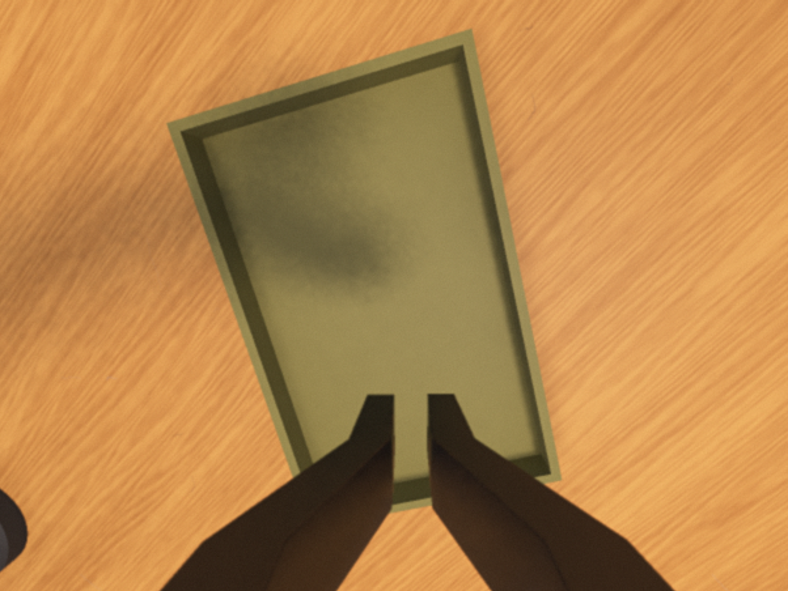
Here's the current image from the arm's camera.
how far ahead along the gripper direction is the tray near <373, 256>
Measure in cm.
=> 16
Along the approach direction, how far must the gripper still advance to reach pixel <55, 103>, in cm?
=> 17
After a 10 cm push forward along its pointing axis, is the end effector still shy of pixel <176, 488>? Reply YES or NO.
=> YES.
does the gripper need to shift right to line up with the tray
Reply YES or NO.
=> NO.
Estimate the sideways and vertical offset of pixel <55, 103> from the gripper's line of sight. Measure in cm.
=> 23 to the left / 14 up
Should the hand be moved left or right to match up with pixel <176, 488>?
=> left
